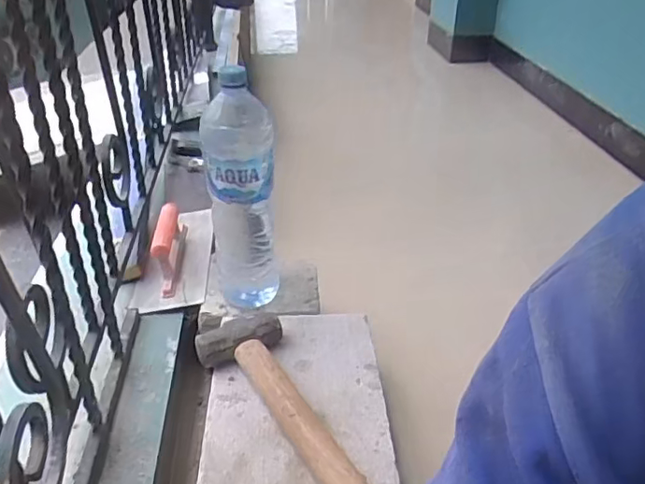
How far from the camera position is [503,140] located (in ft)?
5.171

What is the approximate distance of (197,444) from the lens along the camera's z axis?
0.724m

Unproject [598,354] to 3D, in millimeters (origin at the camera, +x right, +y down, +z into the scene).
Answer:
(85, 35, 176)

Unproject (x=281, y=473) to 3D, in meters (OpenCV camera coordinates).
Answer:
(-0.040, 0.228, 0.560)

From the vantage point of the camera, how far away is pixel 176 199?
1.136 meters

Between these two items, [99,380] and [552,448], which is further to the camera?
[99,380]

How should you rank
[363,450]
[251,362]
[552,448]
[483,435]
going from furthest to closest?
1. [251,362]
2. [363,450]
3. [483,435]
4. [552,448]

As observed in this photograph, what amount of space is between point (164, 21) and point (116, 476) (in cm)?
88.8

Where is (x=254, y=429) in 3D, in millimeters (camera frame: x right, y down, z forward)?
(-72, 198, 602)

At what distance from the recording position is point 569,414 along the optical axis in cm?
17.5

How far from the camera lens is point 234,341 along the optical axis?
0.667m

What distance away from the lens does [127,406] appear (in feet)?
2.114

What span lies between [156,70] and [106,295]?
0.536 meters

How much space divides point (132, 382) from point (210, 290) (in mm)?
170

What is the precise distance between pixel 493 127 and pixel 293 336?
110.0 cm

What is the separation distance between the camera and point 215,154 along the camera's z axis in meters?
0.639

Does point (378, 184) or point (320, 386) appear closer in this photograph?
point (320, 386)

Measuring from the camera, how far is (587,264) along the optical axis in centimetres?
19.2

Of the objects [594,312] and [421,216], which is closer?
[594,312]

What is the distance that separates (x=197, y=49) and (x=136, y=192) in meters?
0.796

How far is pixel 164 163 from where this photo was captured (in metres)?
1.124

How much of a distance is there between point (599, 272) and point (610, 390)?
0.039 metres

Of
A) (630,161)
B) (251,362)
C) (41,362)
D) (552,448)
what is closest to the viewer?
(552,448)
